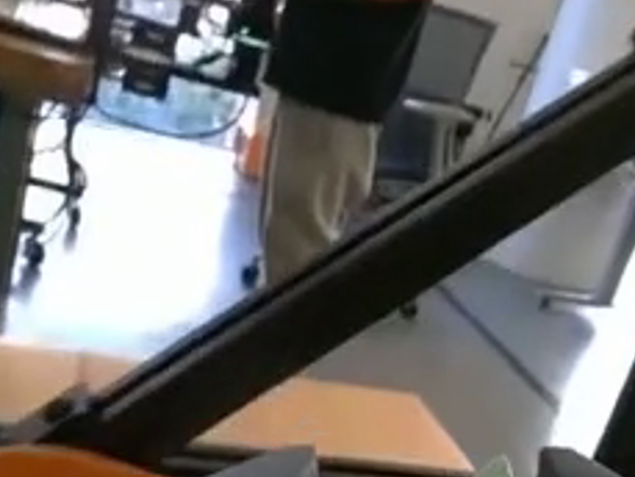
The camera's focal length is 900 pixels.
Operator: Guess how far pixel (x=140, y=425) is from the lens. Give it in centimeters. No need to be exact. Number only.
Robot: 24
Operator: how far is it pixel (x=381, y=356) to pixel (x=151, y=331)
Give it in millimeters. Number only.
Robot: 776
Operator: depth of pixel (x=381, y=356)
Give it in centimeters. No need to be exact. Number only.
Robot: 291
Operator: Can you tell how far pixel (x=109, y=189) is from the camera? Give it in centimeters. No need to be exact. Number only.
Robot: 372
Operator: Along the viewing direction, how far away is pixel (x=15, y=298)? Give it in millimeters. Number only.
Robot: 2497
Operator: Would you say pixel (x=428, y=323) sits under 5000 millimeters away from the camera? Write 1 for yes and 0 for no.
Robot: 1
